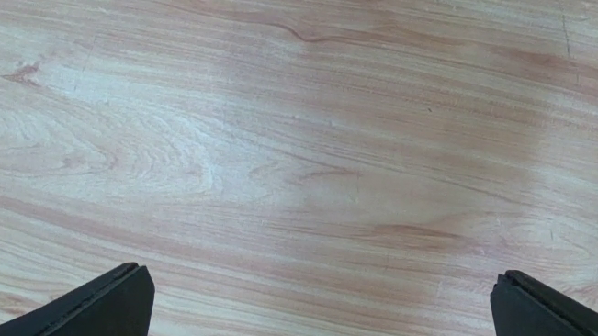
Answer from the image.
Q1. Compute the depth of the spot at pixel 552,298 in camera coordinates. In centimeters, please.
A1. Depth: 11.2 centimeters.

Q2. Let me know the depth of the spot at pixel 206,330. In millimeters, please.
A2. 334 millimeters or so.

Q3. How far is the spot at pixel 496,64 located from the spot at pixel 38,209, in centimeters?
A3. approx 26.4 centimeters

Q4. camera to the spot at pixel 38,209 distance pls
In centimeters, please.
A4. That's 34.7 centimeters.

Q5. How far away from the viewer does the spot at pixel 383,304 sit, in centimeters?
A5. The depth is 30.6 centimeters.

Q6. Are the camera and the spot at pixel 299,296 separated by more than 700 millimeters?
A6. no

